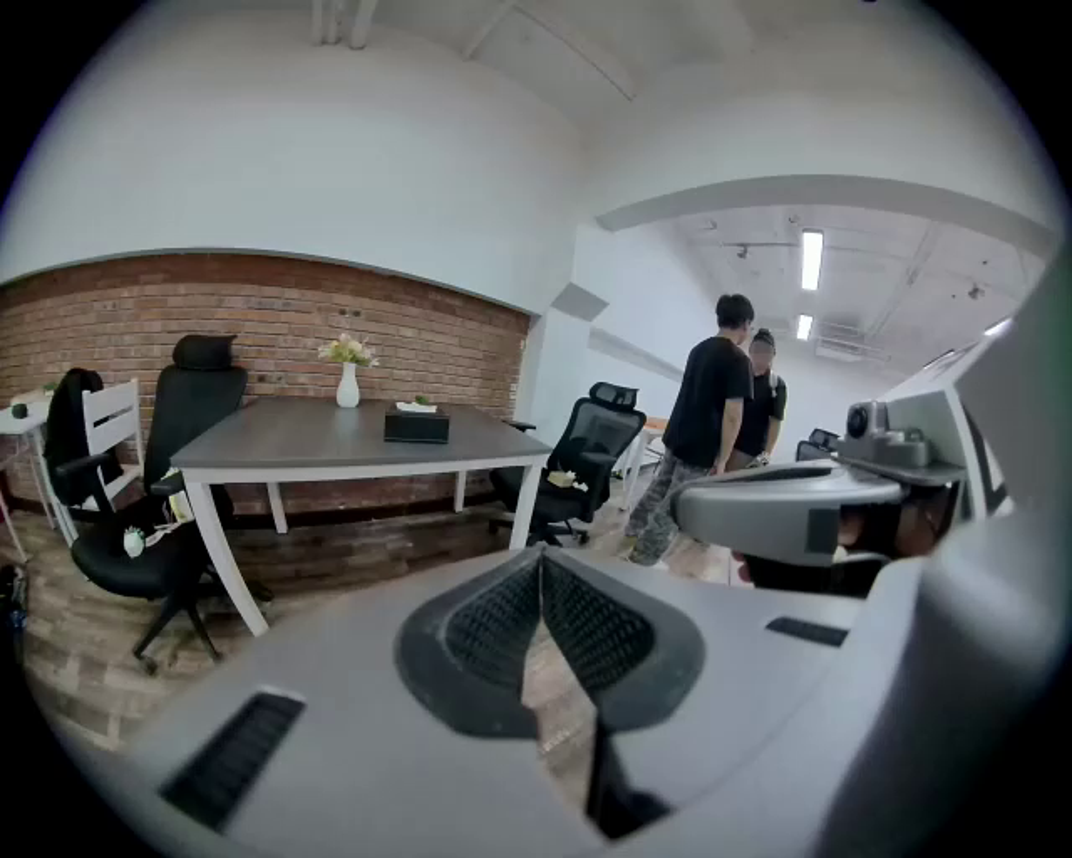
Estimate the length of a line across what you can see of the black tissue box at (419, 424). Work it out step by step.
Actual span ≈ 19.8 cm
Opposite edges: (386, 421), (448, 428)
Apparent span = √((448 - 386)² + (428 - 421)²) = 62 px
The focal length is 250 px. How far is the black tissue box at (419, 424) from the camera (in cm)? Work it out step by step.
Distance = focal length × actual span / apparent span = 250 × 19.8 / 62 = 79.8 cm
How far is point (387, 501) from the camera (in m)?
1.402
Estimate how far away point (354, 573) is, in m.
0.960
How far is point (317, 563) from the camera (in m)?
0.919
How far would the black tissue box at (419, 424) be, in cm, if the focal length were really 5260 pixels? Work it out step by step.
Distance = focal length × actual span / apparent span = 5260 × 19.8 / 62 = 1679.8 cm
